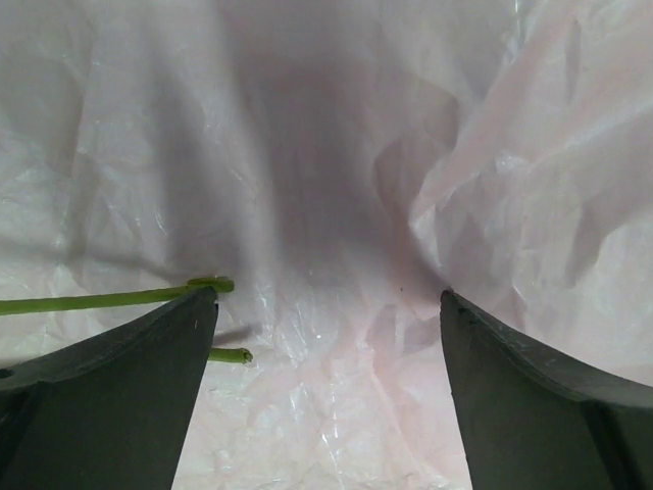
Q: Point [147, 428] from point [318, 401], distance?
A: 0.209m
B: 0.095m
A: B
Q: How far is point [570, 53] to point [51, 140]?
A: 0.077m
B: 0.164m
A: B
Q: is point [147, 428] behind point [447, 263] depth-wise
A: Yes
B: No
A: B
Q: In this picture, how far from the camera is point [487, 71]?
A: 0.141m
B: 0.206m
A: A
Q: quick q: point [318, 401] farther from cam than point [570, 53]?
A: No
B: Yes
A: B
